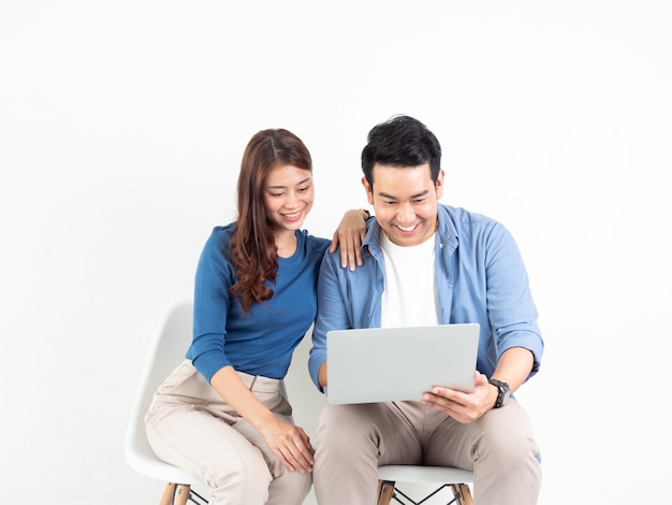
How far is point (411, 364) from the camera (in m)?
1.769
